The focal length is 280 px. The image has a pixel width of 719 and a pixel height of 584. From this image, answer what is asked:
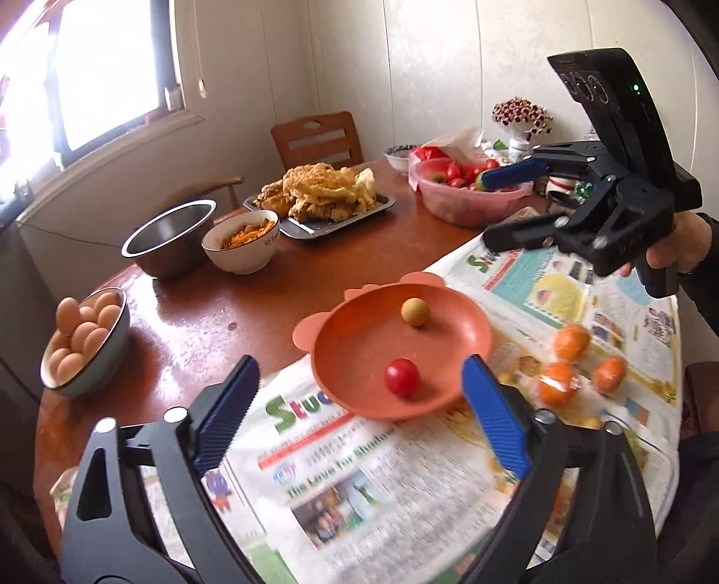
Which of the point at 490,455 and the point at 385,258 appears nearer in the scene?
the point at 490,455

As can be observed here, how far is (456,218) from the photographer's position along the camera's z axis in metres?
0.409

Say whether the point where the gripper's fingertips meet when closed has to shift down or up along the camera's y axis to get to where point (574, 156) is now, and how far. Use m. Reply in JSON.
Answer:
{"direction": "up", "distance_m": 0.134}

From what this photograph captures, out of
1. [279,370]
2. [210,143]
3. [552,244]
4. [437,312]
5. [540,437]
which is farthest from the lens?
[210,143]

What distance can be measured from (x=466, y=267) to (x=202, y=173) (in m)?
1.117

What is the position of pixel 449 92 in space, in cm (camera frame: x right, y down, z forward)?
(32.6, -70.9, 78.7)

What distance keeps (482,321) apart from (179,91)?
128.5 centimetres

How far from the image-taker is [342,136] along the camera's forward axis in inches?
46.01

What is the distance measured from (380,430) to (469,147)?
535 millimetres

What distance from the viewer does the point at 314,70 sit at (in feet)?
3.572

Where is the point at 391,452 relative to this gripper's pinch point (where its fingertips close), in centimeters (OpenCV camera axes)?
(2.2, 8.2, 4.0)

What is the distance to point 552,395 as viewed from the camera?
16.1 cm

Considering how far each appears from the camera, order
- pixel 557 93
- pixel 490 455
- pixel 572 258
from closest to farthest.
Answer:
pixel 490 455 < pixel 572 258 < pixel 557 93

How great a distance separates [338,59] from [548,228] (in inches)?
53.53

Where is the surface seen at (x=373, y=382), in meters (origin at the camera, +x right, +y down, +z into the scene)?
(0.011, 0.078, 0.218)

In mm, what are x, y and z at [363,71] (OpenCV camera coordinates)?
(15, -949, 949)

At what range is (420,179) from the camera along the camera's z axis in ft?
1.314

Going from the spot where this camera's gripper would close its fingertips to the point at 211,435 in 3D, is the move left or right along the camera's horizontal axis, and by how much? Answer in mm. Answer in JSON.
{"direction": "left", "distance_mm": 46}

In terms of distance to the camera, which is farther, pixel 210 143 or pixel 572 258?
pixel 210 143

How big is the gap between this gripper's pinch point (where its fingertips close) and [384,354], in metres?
0.116

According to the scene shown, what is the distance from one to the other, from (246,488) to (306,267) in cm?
27.8

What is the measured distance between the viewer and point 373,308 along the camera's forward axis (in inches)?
10.67

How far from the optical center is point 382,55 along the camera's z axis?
845 millimetres

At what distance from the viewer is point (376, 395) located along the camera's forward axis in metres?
0.205

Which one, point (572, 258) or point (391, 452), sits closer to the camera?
point (391, 452)

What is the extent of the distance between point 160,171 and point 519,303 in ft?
3.976

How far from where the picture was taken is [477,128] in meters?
0.455
